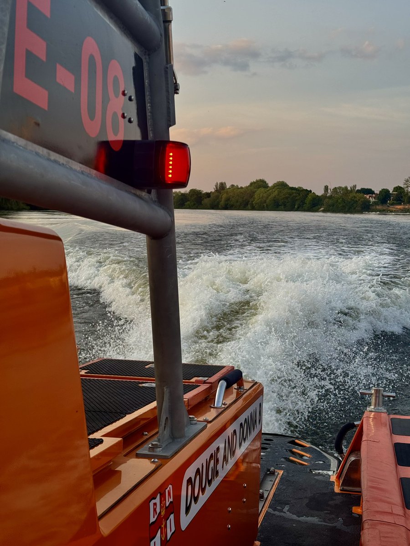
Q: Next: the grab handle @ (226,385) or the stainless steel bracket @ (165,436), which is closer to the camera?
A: stainless steel bracket
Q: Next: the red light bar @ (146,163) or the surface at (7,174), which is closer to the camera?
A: surface at (7,174)
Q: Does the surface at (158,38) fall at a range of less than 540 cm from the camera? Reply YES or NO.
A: YES
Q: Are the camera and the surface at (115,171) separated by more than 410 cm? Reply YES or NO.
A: NO
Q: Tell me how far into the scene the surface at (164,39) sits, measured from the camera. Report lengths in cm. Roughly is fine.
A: 227
